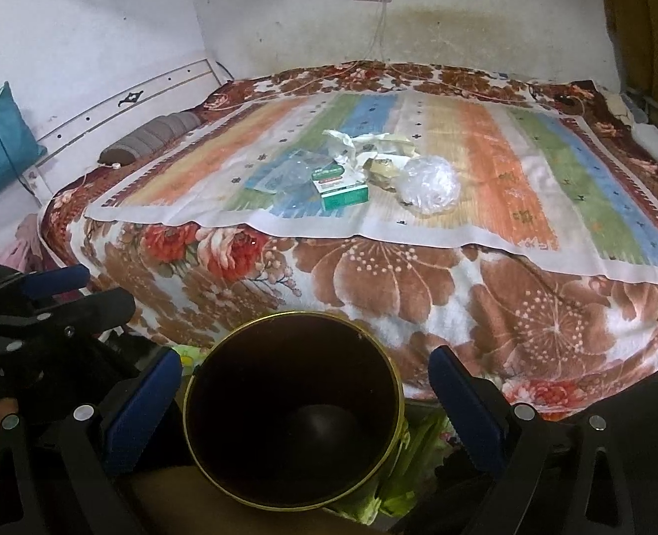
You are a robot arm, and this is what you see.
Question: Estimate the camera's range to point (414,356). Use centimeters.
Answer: Roughly 38.7cm.

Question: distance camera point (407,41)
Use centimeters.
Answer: Maybe 105.4cm.

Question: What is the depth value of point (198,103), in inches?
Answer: Point (198,103) sits about 51.2in away.

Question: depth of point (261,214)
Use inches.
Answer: Maybe 17.6in.

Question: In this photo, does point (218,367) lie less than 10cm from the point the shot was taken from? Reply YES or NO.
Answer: NO

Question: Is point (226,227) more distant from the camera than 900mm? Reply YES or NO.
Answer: NO

